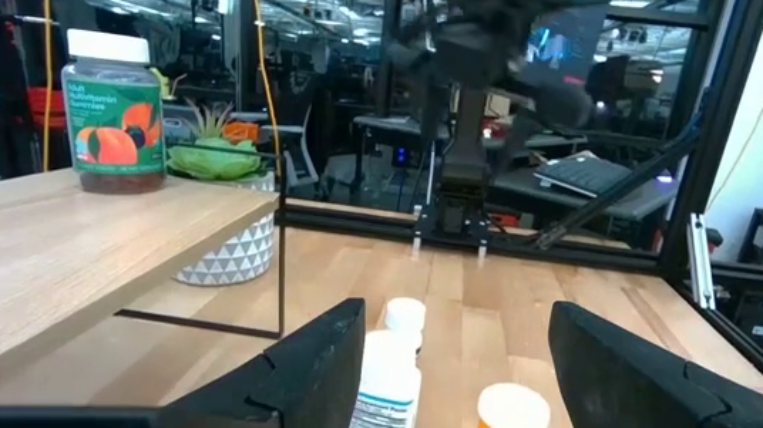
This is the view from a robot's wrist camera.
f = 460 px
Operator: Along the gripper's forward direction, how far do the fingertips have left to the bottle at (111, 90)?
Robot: 10 in.
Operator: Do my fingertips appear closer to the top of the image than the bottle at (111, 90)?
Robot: No.
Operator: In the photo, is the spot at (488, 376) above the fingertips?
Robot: No.
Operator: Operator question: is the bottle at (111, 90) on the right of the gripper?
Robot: No.
